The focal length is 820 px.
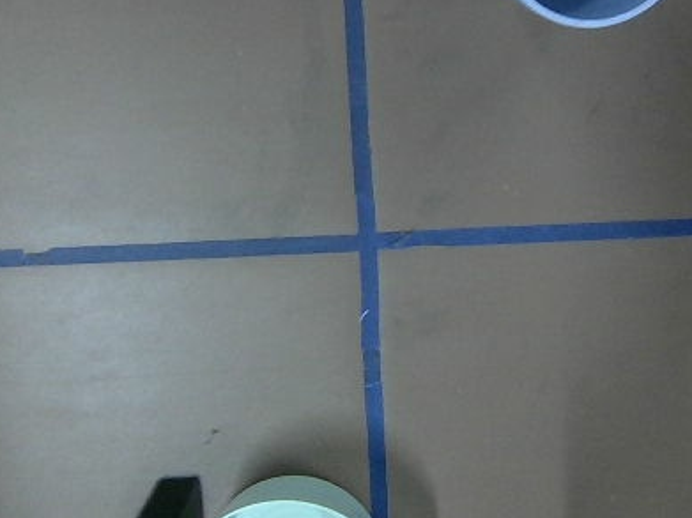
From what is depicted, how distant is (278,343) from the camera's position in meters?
0.470

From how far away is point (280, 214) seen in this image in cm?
44.7

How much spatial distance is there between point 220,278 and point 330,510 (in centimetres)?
13.7

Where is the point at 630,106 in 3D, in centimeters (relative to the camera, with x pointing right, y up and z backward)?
(14.8, 7.9, -41.8)

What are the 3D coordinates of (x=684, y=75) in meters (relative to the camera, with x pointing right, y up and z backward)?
(0.174, 0.095, -0.411)

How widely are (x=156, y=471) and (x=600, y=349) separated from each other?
0.266 meters

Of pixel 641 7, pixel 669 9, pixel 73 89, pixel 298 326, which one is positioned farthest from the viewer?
pixel 298 326

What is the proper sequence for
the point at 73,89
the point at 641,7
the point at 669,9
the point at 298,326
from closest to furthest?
1. the point at 641,7
2. the point at 669,9
3. the point at 73,89
4. the point at 298,326

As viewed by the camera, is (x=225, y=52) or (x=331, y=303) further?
(x=331, y=303)

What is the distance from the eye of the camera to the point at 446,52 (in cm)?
41.6

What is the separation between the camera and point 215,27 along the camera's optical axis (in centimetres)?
42.0

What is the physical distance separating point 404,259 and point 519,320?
2.88 inches

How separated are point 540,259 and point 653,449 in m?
0.134

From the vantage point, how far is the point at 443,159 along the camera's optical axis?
1.419ft

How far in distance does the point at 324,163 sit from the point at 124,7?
130 mm

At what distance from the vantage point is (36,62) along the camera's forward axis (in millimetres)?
432

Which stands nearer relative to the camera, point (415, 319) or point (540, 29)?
point (540, 29)

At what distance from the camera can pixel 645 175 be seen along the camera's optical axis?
428mm

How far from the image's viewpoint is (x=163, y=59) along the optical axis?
0.427 meters

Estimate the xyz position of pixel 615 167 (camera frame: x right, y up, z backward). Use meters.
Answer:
(0.142, 0.049, -0.427)

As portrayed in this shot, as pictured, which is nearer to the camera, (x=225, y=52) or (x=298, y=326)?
(x=225, y=52)

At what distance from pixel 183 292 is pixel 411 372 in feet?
0.443

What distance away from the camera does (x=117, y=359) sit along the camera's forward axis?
47.9 cm
